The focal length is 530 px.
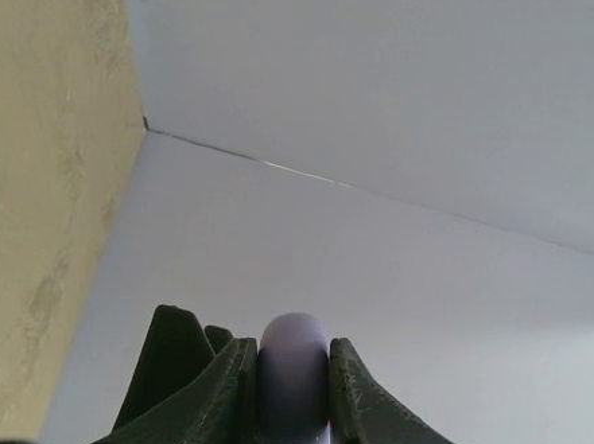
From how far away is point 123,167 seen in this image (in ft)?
2.367

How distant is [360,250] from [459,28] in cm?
38.7

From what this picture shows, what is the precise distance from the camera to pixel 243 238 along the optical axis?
79.9cm

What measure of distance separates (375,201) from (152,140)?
1.200 feet

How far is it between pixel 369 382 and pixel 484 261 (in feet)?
2.694

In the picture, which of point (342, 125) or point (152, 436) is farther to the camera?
point (342, 125)

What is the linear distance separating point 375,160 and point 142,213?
0.352m

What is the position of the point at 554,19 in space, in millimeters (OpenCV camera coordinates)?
(246, -193, 501)

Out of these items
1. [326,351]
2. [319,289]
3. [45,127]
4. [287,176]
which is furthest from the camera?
[287,176]

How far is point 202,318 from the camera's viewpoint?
0.739 m

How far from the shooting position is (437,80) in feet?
1.994

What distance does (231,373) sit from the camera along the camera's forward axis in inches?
4.31

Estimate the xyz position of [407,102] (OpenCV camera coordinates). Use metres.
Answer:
(0.137, -0.147, 0.656)

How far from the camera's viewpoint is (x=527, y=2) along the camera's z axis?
48.9 cm

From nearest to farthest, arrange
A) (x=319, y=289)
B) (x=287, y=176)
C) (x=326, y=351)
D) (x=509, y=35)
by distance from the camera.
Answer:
(x=326, y=351)
(x=509, y=35)
(x=319, y=289)
(x=287, y=176)

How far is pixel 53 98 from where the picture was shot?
0.446 meters

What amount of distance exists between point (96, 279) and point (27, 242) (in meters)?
0.269

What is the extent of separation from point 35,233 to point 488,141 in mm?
542

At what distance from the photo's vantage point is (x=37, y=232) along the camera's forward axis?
0.479m

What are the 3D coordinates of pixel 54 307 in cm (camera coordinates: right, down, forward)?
(-26.4, 9.4, 57.5)

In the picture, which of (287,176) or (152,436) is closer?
(152,436)

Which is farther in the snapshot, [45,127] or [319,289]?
[319,289]

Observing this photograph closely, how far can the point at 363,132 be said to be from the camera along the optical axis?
2.400 ft
